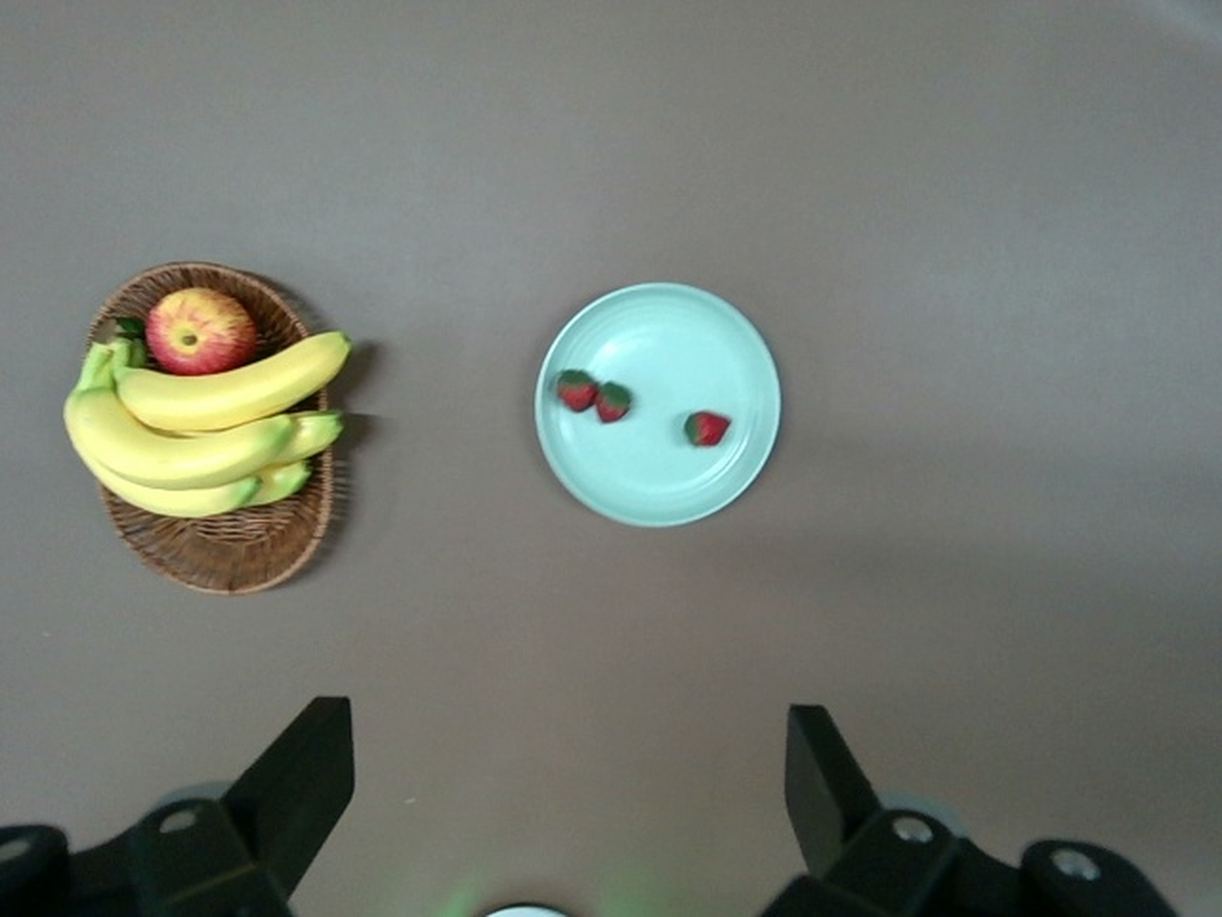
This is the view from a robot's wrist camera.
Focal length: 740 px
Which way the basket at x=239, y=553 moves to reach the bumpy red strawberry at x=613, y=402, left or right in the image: right.
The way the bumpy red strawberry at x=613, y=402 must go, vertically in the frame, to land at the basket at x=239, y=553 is down.
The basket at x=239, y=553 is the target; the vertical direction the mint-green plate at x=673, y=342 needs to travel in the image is down.
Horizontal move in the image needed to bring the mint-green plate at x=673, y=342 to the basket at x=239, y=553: left.
